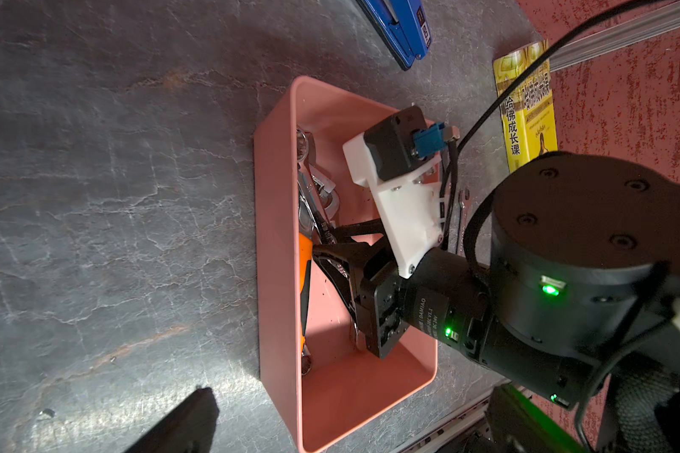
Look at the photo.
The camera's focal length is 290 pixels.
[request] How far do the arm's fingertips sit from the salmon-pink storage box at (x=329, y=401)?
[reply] 169 mm.
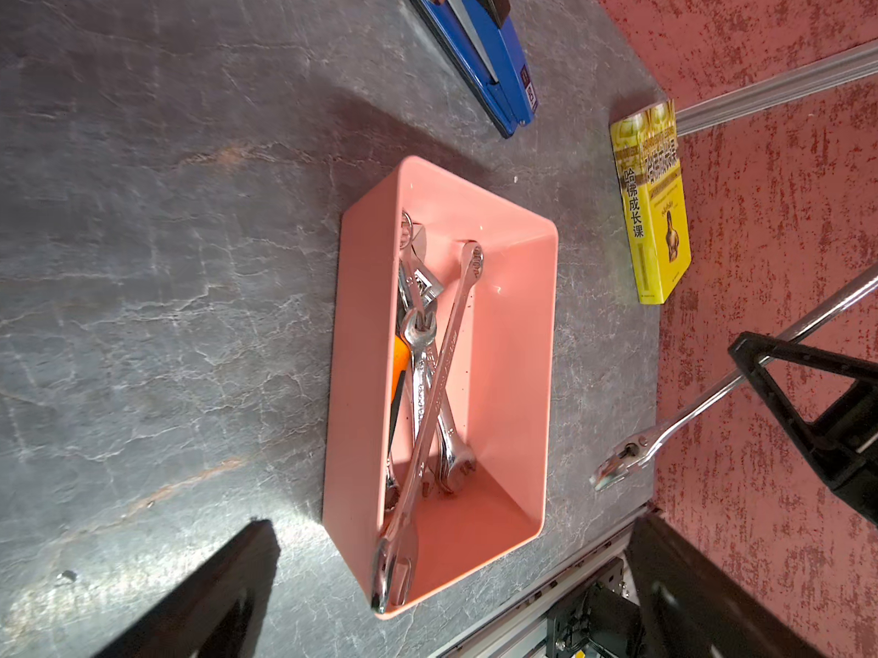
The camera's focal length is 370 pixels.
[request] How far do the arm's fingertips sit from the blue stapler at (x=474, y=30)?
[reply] 361 mm.
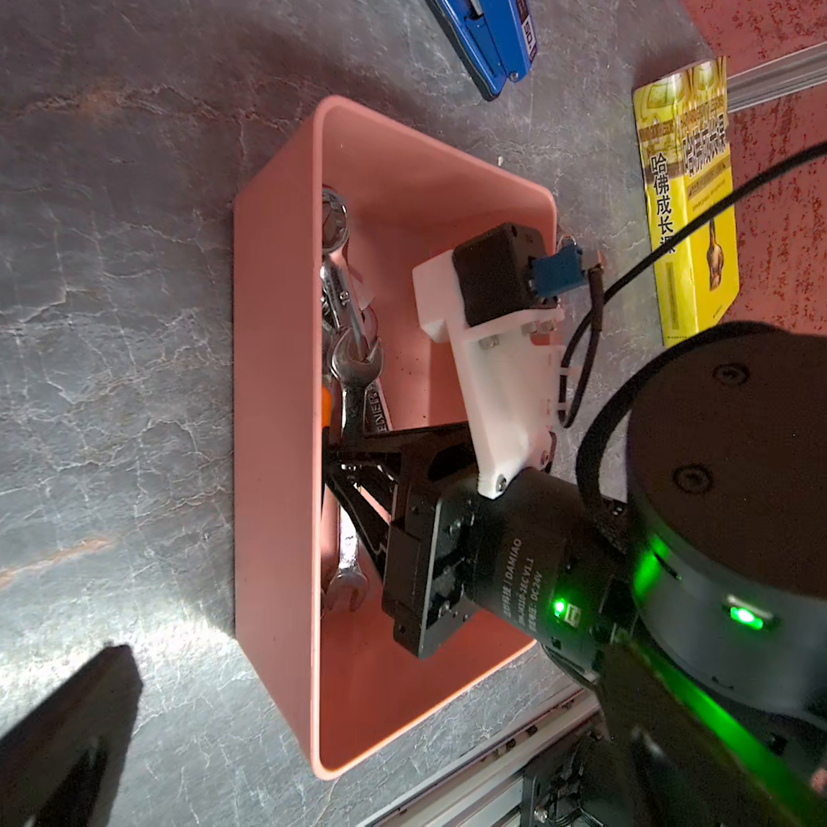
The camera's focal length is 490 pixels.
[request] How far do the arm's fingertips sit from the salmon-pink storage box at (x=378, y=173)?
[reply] 192 mm.
